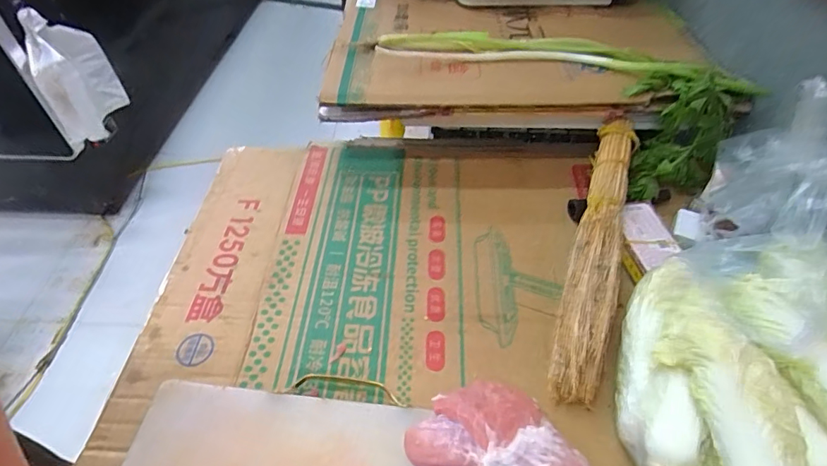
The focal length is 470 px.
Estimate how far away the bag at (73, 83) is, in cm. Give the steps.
Edge pixels: (25, 6), (106, 139)
Real size ≈ 45.4 cm
Size in the image = √((106 − 25)² + (139 − 6)²) = 156 px
Distance from the camera = focal length × real size ÷ size in the image = 470 × 45.4 ÷ 156 = 136.8 cm
